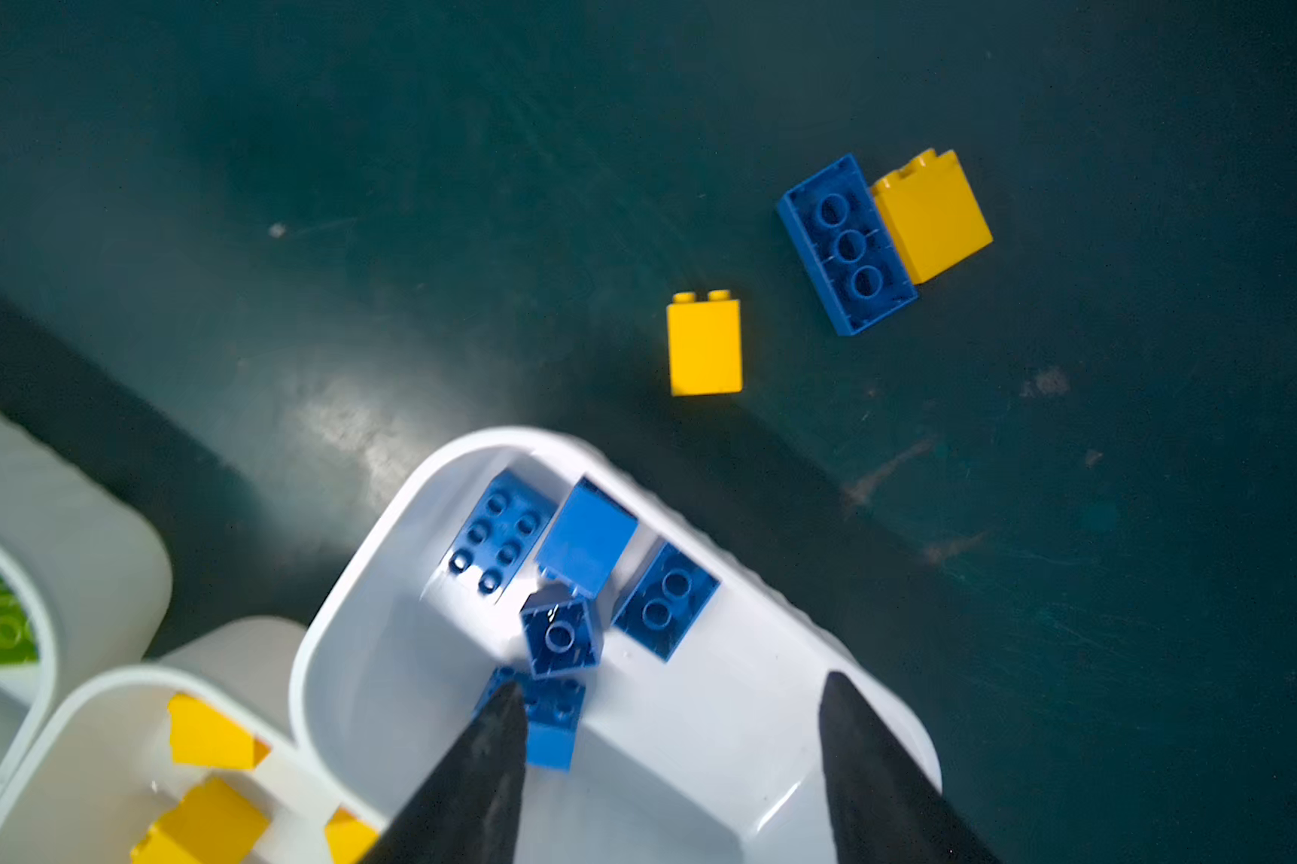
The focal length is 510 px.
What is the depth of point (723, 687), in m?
0.26
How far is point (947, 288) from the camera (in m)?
0.24
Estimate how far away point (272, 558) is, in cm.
25.8
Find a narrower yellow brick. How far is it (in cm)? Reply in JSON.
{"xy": [214, 741], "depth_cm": 23.6}
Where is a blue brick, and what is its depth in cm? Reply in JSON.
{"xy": [826, 211], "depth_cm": 21.8}
